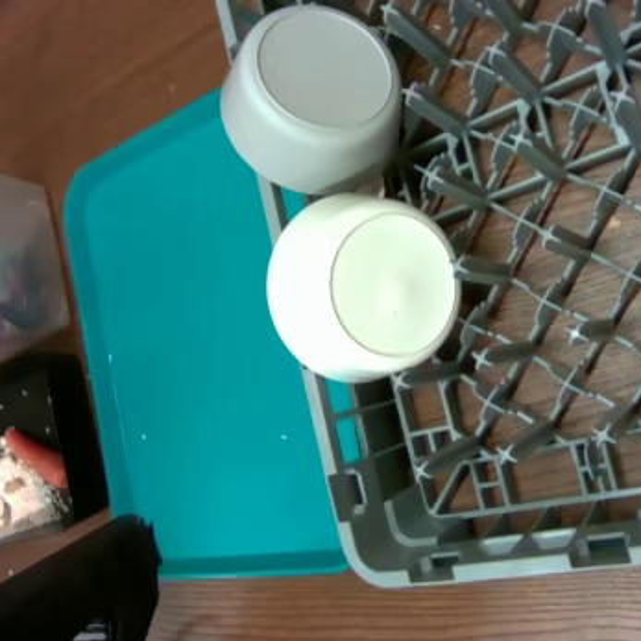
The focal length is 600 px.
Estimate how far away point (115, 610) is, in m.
0.082
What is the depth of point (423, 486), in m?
0.425
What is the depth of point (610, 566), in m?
0.287
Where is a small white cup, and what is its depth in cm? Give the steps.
Position in the image: (362, 287)
Edges: (268, 288), (459, 288)
Size in pixels = 459 - 268 = 191 px
Actual size ~ 11.0 cm
Depth = focal length * actual size / size in pixels = 600 * 11.0 / 191 = 34.6 cm
